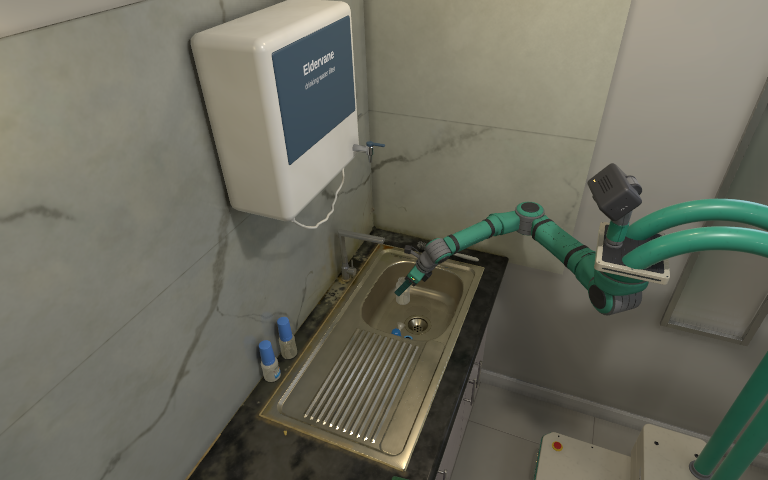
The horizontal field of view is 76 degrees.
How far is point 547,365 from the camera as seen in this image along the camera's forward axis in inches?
98.00

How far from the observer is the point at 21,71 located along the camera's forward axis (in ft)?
2.552

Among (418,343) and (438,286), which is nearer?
(418,343)

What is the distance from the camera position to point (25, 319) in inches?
34.24

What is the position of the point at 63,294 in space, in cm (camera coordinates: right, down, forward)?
(-60.8, 10.3, 92.8)

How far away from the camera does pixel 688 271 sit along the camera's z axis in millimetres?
1892

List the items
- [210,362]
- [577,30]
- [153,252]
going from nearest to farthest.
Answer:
[153,252] < [210,362] < [577,30]

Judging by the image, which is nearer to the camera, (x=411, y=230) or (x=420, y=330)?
(x=420, y=330)

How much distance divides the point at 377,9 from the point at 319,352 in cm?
128.0

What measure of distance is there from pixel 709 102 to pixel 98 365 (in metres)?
1.870

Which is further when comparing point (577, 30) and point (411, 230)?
point (411, 230)

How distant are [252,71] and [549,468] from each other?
1981 millimetres

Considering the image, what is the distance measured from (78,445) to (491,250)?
168.0 cm

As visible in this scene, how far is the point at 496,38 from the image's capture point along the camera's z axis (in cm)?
169.9

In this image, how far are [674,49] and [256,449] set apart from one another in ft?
5.847

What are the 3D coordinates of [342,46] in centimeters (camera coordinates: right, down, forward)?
(-11.1, -51.9, 131.1)

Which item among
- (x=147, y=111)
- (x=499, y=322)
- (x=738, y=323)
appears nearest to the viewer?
(x=147, y=111)

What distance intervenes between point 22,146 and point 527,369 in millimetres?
2365

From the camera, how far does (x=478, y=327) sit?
1859 mm

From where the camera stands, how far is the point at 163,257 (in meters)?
1.147

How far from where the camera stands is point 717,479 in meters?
1.656

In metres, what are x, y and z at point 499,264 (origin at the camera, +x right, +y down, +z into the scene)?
(0.510, 0.108, 2.157)

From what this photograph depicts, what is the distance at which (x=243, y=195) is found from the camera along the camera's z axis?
1.273m
